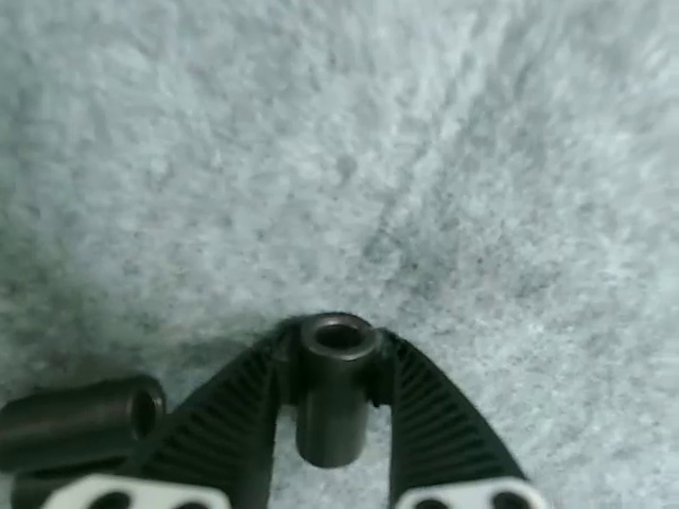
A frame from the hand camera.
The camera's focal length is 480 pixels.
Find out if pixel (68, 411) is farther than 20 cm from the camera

no

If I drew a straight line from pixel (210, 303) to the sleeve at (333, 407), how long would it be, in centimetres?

4.2

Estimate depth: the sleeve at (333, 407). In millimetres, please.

104

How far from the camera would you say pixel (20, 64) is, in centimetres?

9.2

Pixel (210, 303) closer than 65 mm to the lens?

no

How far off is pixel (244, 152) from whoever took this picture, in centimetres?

10.3

